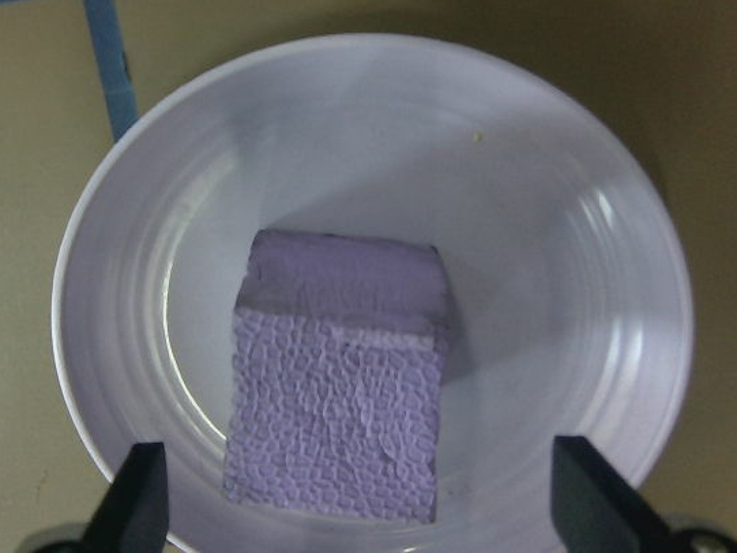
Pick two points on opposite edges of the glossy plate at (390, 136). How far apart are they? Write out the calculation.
Real size ≈ 20.0 cm
Edge pixels: (53, 293), (690, 293)
Size in pixels = 690 − 53 = 637 px
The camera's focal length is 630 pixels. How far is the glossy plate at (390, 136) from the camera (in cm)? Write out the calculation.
Distance = focal length × real size / size in pixels = 630 × 20.0 / 637 = 19.8 cm
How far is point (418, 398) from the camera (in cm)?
16.5
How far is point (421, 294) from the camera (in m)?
0.19
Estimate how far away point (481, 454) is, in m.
0.24
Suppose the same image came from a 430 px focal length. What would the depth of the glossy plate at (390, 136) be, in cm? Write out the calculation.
Distance = focal length × real size / size in pixels = 430 × 20.0 / 637 = 13.5 cm
